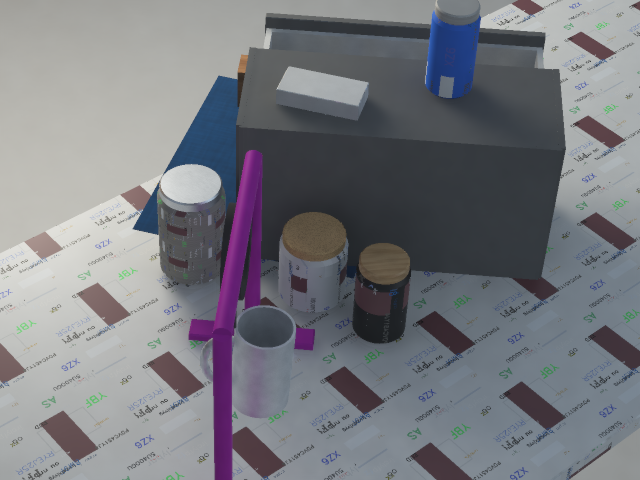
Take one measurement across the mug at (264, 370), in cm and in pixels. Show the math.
True size ≈ 13.0 cm
Edge pixels: (264, 305), (264, 417)
Size in pixels = 417 - 305 = 112 px
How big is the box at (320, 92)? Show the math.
True size ≈ 11.3 cm
Edge pixels: (279, 84), (365, 102)
Size in pixels = √((365 - 279)² + (102 - 84)²) = 88 px
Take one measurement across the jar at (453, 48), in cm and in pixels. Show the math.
True size ≈ 5.9 cm
Edge pixels: (429, 46), (476, 51)
Size in pixels = √((476 - 429)² + (51 - 46)²) = 47 px
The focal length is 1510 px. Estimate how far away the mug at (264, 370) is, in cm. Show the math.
Distance = focal length × true size / size in pixels = 1510 × 13.0 / 112 = 175.3 cm
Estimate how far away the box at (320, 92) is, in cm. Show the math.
Distance = focal length × true size / size in pixels = 1510 × 11.3 / 88 = 193.9 cm
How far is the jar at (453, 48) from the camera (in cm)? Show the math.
Distance = focal length × true size / size in pixels = 1510 × 5.9 / 47 = 189.6 cm
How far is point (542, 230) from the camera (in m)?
1.98
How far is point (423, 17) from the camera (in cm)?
395.8
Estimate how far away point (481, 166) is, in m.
1.91
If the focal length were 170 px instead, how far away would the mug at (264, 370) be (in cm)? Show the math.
Distance = focal length × true size / size in pixels = 170 × 13.0 / 112 = 19.7 cm
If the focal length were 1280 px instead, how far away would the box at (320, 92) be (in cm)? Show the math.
Distance = focal length × true size / size in pixels = 1280 × 11.3 / 88 = 164.4 cm
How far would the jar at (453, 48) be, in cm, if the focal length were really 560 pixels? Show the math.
Distance = focal length × true size / size in pixels = 560 × 5.9 / 47 = 70.3 cm
